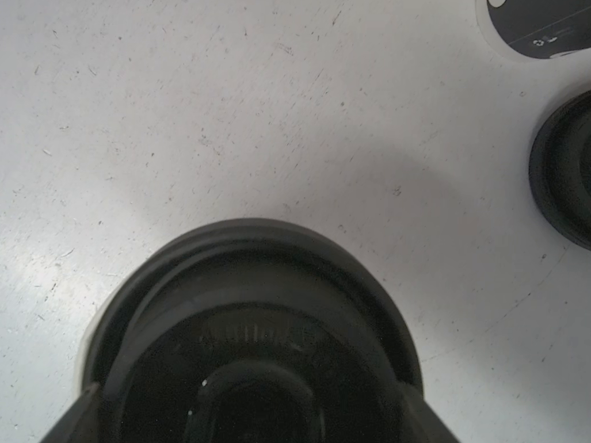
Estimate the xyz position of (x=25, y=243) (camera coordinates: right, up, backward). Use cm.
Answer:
(-14.8, -1.2, -19.3)

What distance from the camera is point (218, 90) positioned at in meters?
0.21

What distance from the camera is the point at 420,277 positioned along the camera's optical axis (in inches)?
9.25

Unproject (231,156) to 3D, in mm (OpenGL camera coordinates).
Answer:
(-36, 34, -211)

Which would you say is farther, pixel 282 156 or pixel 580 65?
pixel 580 65

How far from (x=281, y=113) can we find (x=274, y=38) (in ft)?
0.13

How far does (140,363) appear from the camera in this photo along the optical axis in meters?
0.08

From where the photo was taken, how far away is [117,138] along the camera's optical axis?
0.653 feet

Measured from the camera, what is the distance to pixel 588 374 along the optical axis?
0.26 meters

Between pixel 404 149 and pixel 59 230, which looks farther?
pixel 404 149

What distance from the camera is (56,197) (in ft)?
0.64

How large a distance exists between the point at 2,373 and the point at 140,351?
17.7 cm

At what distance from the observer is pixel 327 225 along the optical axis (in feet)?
0.73

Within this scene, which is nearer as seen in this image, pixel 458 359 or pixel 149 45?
pixel 149 45

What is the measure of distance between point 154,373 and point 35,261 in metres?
0.16

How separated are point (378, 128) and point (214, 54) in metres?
0.10

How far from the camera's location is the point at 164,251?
9.9 cm

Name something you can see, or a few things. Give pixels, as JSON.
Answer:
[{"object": "takeout coffee", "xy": [253, 309]}]
